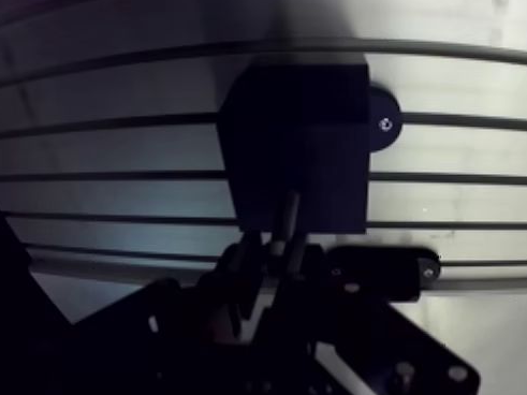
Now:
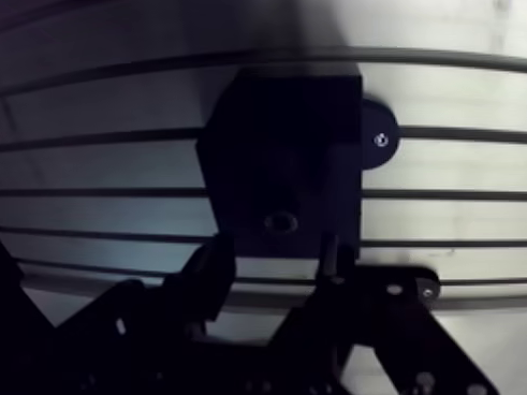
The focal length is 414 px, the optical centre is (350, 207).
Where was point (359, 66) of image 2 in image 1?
[365, 55]
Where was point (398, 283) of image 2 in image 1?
[400, 264]
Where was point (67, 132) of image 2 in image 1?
[83, 118]
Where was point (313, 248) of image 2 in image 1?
[325, 228]
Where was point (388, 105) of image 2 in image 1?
[392, 93]
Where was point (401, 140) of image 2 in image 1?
[404, 125]
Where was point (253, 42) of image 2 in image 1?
[267, 33]
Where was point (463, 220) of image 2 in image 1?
[462, 203]
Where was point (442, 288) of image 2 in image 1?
[442, 268]
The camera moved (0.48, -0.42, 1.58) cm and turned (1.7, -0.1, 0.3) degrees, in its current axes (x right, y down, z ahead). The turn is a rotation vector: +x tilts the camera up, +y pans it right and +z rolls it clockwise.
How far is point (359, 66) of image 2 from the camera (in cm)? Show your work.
Match in image 1: (365, 55)
Lens distortion: too large to triangulate
Estimated depth ≈ 21.9 cm
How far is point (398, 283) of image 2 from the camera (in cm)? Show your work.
Match in image 1: (400, 264)
Lens distortion: small
With the camera's turn undone = (400, 264) rotated by (-1.7, 0.1, -0.3) degrees = (401, 276)
Shift in y = 276 - 283 = -7 px, too small to triangulate
Estimated depth ≈ 33.1 cm
